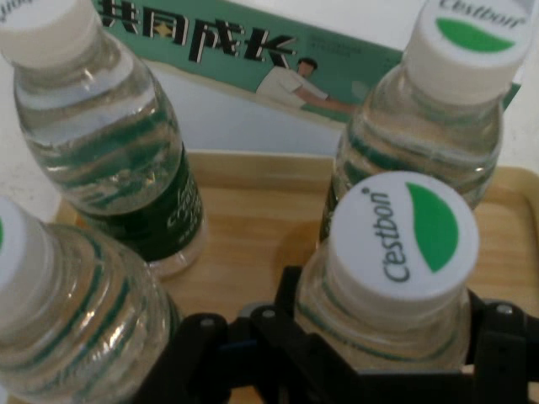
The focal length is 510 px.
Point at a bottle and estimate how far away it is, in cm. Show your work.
Position in the image: (98, 119)
Edge pixels: (41, 168), (164, 94)
Apparent span = sqrt((164 - 41)**2 + (168 - 94)**2) = 144 px
Physical span ~ 5.6 cm
Depth = focal length * physical span / apparent span = 510 * 5.6 / 144 = 19.8 cm
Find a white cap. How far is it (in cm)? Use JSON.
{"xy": [468, 45], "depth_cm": 14.3}
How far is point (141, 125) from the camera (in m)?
0.198
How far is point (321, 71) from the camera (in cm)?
32.5
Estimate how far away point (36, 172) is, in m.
0.348
